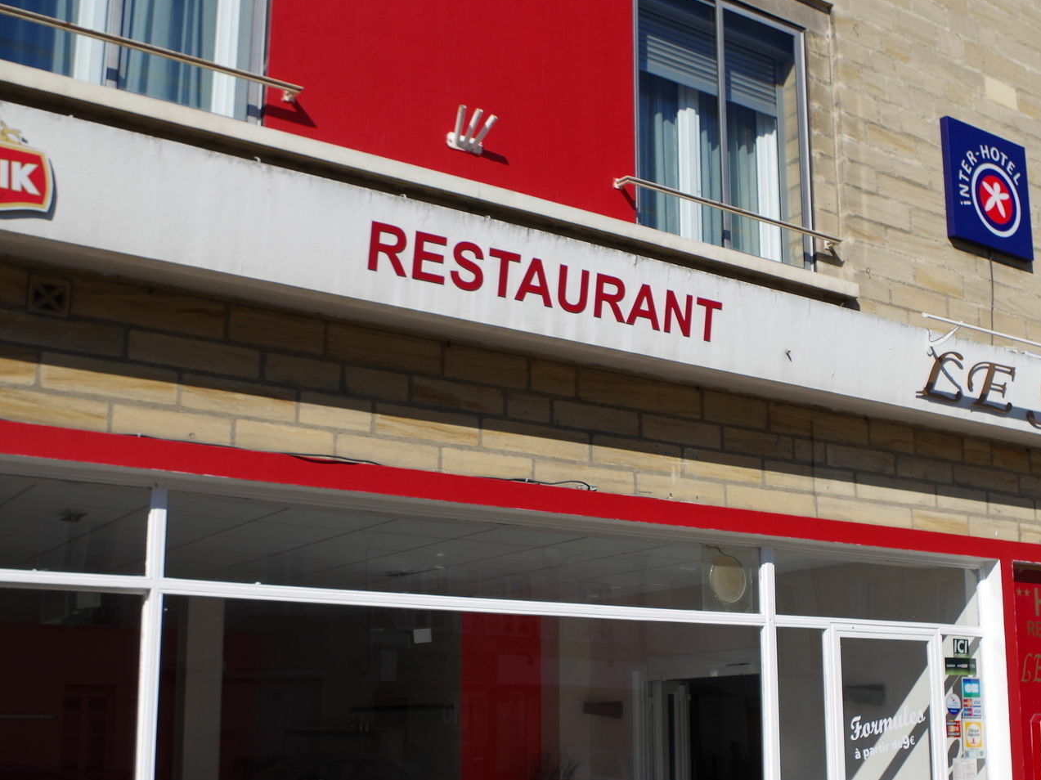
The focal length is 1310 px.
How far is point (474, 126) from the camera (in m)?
6.102
